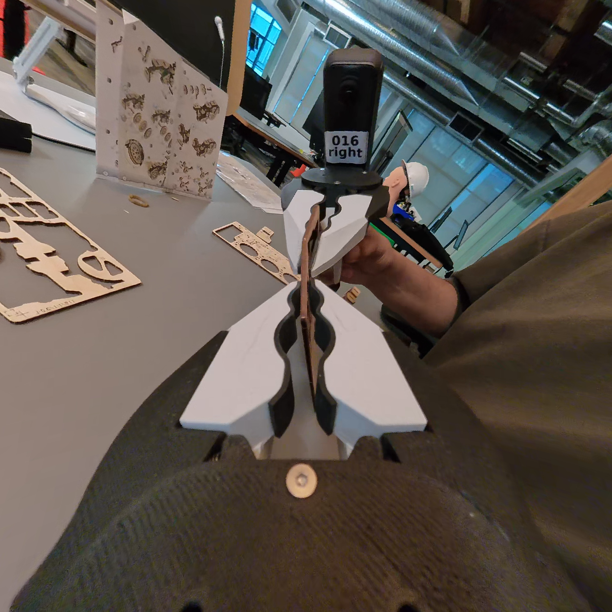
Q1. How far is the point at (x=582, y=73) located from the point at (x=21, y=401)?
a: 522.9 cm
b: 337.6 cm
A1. a

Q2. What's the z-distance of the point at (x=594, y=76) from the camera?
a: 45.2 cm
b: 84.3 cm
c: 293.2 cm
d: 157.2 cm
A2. c

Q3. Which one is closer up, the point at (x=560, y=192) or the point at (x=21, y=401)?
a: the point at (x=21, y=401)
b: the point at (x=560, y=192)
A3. a

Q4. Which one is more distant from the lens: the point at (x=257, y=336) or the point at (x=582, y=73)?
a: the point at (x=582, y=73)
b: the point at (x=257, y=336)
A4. a

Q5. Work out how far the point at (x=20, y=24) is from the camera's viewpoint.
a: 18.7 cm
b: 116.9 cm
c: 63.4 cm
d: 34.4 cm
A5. b

